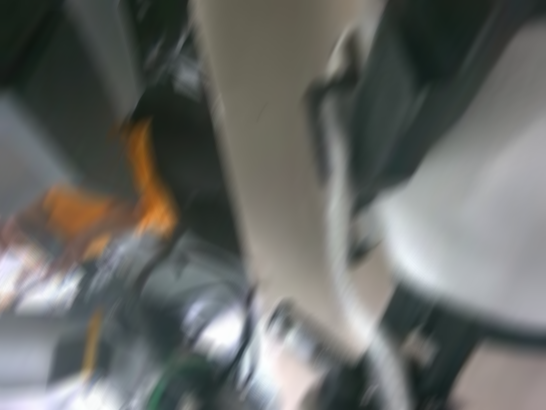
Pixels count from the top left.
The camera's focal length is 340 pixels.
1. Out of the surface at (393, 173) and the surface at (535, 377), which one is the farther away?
surface at (535, 377)
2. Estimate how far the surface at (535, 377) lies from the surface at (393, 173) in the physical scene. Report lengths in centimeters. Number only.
19.8
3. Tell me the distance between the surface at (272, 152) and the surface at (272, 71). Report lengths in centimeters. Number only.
5.4
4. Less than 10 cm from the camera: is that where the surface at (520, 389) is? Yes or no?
no
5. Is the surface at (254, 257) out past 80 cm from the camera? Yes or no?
no
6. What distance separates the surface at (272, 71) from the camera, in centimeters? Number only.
19.1
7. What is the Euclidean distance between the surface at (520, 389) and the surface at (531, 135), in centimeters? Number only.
20.6
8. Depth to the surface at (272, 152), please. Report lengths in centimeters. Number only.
22.7
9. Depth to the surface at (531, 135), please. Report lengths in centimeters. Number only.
6.7
